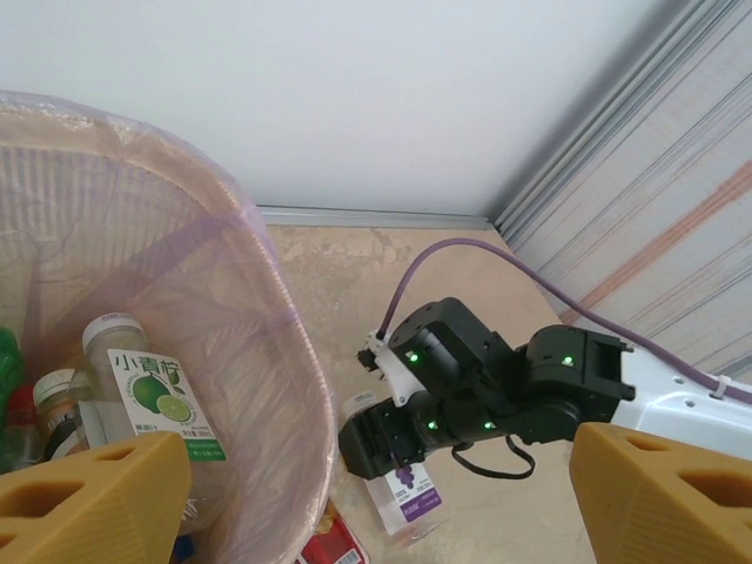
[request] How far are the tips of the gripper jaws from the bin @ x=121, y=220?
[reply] 25.7 cm.
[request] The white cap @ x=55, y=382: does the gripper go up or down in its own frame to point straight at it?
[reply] Down.
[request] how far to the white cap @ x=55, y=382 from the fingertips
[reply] 29.7 cm.
